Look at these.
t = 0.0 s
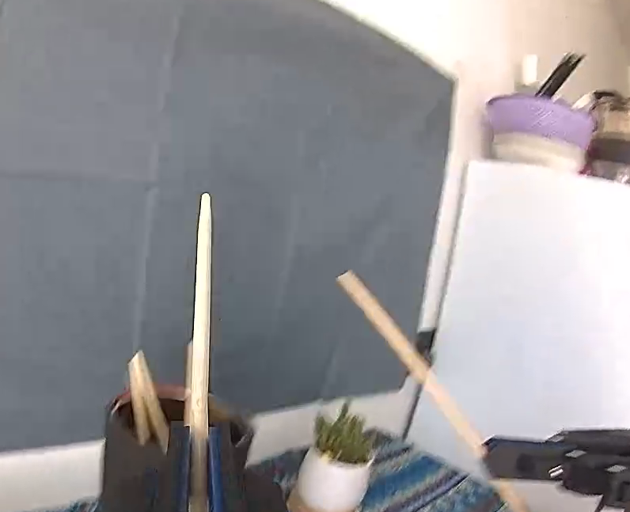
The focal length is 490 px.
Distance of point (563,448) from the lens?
About 21.9 cm.
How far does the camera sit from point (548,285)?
About 84.2 cm.
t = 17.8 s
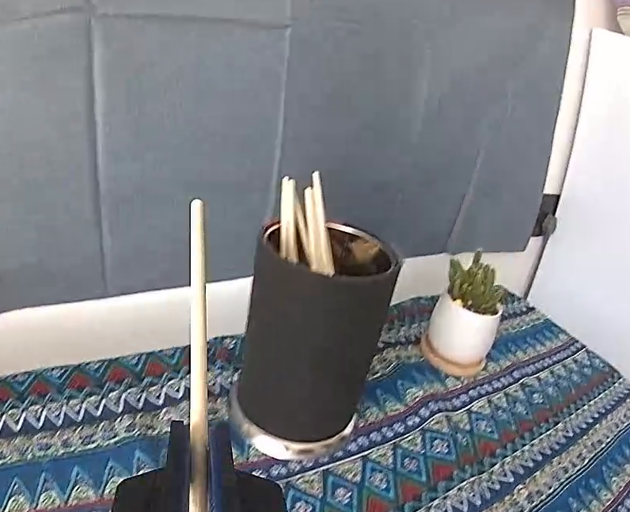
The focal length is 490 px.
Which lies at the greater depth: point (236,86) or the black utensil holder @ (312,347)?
Point (236,86).
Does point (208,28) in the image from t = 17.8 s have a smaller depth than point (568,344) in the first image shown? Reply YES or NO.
YES.
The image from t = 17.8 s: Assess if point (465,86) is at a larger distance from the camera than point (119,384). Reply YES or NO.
YES.
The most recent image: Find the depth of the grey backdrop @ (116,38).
About 40.0 cm.
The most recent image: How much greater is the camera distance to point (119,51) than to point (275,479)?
About 6.1 cm.
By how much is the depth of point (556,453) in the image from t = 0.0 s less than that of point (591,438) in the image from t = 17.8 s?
24.6 cm.
